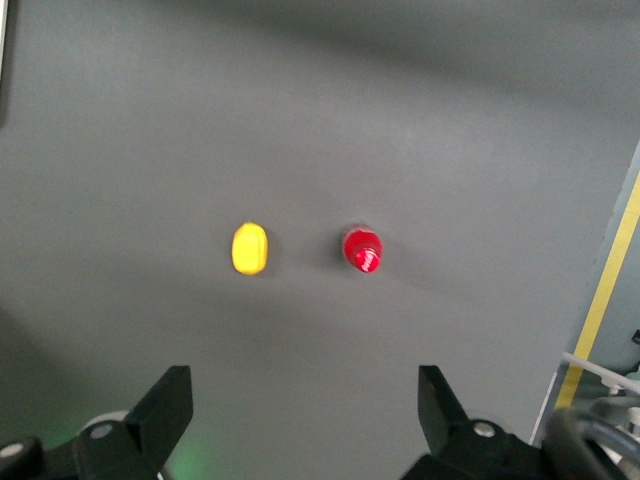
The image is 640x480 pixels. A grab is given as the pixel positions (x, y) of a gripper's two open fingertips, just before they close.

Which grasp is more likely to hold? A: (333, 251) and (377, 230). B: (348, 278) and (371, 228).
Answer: B

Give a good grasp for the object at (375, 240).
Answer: [[341, 264], [383, 242]]

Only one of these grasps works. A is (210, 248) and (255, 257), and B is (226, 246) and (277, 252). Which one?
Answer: B

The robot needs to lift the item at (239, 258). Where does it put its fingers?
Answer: [[230, 246], [274, 247]]

